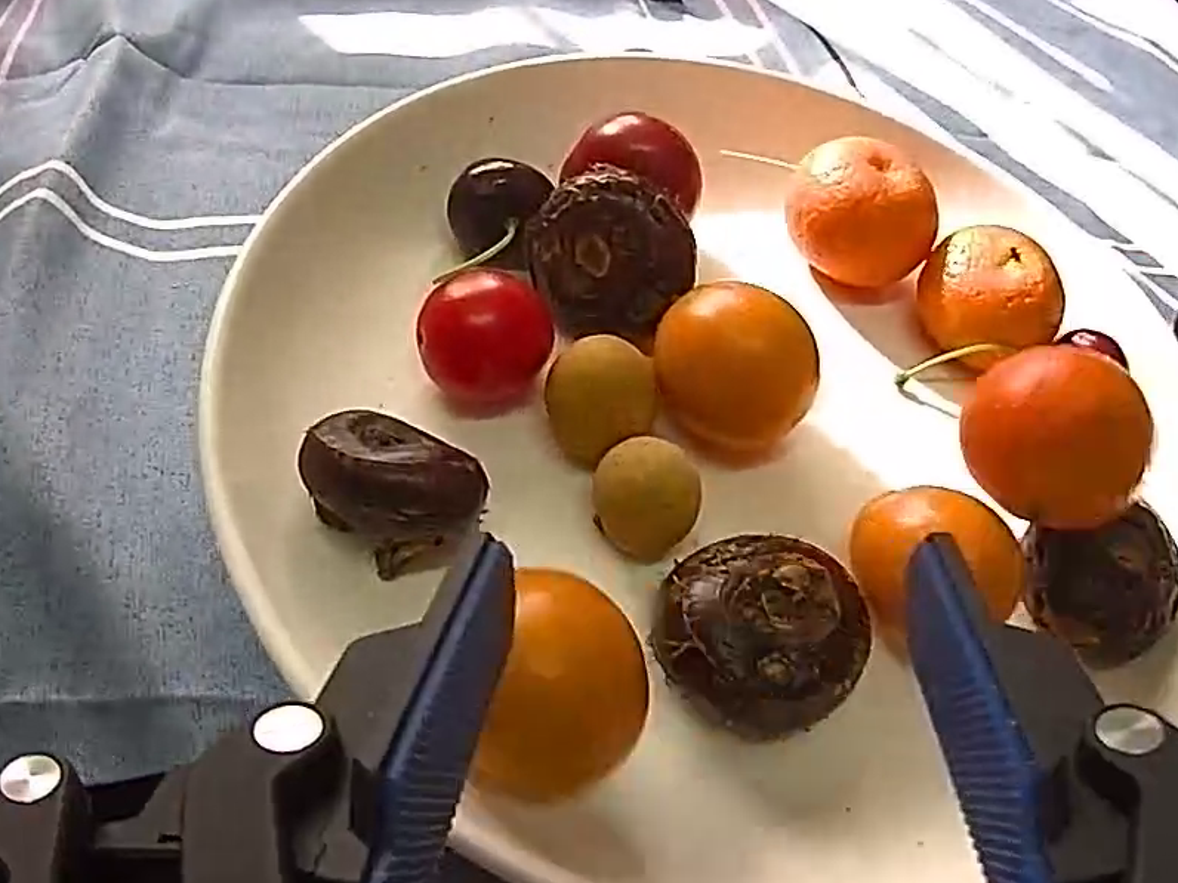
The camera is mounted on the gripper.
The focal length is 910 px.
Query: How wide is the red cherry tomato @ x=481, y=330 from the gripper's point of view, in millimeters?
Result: 30
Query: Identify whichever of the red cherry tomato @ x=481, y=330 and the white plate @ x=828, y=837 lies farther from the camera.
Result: red cherry tomato
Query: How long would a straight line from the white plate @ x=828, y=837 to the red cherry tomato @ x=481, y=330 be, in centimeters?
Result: 12.8
